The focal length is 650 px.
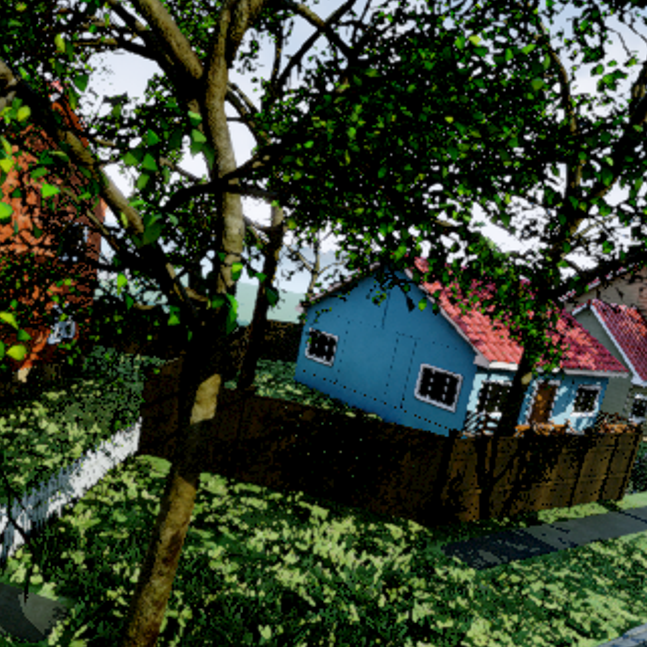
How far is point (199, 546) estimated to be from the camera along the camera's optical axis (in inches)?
501

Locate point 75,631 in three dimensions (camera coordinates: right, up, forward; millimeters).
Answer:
(-3753, -4670, 9053)

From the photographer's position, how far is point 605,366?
97.7ft

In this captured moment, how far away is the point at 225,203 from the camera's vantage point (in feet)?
29.0

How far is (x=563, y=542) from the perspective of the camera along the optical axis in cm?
1802

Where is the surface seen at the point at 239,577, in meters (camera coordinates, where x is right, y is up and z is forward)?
(-1.64, -4.86, 11.87)

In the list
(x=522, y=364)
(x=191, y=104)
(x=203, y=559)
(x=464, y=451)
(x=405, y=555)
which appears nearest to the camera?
(x=191, y=104)

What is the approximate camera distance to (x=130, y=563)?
11545 millimetres

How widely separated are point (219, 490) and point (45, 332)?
9.96 m

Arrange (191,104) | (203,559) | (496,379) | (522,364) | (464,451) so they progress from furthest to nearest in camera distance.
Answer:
(496,379) > (522,364) > (464,451) > (203,559) > (191,104)

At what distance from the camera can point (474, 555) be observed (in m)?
15.9

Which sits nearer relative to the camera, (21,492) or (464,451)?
(21,492)

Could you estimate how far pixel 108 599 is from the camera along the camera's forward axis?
1034 cm

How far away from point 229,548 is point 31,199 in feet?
42.3

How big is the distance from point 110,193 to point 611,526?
1892 cm

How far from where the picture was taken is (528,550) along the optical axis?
55.3 feet

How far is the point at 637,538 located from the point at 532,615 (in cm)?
810

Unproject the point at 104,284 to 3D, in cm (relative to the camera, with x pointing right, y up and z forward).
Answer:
(-2274, 387, 6442)

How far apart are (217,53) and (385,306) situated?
20456mm

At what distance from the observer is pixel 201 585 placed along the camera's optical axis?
1095 centimetres

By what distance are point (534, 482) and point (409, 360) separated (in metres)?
8.46

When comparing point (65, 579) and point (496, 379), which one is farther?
point (496, 379)

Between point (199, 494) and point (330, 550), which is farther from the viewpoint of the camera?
point (199, 494)
